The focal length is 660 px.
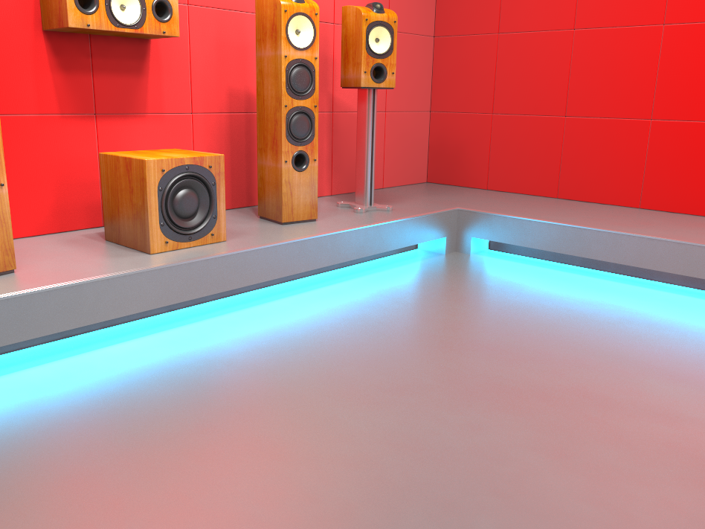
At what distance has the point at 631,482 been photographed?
1.53 meters

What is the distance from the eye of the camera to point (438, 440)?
169 centimetres

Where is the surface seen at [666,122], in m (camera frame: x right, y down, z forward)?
(1.73, -0.78, 3.66)

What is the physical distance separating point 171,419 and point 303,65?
1.84 meters

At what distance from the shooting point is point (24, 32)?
2587 millimetres

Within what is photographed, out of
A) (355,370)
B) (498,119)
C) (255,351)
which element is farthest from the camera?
(498,119)

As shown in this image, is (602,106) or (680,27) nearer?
(680,27)

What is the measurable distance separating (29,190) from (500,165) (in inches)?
113

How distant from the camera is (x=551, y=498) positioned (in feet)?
4.78

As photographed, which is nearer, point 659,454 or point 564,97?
point 659,454

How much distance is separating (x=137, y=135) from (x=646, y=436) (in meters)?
2.42

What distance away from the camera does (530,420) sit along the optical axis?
1.81 metres

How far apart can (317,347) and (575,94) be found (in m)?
2.57

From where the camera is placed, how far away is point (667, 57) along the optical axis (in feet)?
11.8

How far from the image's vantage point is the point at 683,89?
357cm

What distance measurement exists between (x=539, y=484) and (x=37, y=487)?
1123 millimetres

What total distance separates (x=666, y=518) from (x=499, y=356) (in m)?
0.90

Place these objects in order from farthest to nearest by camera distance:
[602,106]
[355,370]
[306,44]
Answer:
[602,106], [306,44], [355,370]

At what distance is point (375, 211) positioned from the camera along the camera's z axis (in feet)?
11.6

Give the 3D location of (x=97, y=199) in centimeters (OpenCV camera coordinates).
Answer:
(-114, -29, 294)

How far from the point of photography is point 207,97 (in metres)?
3.28

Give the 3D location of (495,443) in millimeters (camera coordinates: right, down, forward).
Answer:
(364, 456, 1682)

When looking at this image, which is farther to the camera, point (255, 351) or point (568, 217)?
point (568, 217)
